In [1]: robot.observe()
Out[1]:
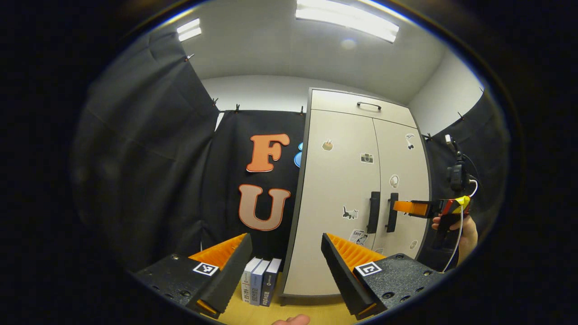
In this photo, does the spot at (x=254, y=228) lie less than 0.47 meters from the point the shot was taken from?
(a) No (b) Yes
a
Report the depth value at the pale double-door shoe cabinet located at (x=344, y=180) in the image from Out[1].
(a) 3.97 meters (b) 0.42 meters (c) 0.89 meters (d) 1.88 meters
b
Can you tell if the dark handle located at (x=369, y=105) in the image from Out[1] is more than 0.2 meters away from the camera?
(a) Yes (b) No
a
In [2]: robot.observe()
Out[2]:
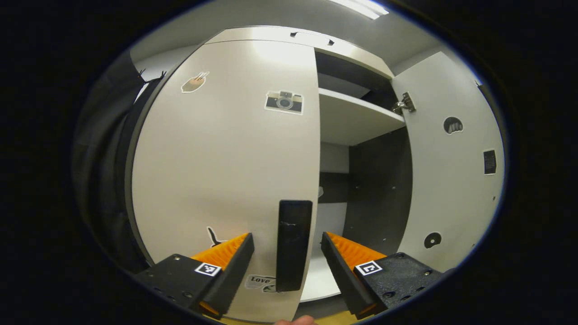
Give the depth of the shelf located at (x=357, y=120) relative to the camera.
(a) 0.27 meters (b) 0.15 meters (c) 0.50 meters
a
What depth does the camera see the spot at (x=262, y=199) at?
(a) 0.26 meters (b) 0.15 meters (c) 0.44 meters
b
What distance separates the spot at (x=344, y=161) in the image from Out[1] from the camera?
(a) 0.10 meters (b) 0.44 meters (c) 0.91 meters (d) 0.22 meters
b
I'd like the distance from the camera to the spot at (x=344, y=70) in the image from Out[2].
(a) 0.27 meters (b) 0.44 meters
a
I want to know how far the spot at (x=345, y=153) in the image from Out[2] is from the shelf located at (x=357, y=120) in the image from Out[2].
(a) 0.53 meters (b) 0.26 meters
b
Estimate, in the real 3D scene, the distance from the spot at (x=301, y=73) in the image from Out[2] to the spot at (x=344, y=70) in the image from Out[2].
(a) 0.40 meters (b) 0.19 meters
b
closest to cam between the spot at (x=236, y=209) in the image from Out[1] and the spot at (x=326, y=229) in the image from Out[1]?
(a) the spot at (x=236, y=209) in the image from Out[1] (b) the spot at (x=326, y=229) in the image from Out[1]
b
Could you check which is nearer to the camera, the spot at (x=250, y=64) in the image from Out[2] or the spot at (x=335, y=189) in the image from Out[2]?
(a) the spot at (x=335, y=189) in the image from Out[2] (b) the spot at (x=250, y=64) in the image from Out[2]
b
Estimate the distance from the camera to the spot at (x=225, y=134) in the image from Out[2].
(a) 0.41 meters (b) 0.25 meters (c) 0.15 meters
c
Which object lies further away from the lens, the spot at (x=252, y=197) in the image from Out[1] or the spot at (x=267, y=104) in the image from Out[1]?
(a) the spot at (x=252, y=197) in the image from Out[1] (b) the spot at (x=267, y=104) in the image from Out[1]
b
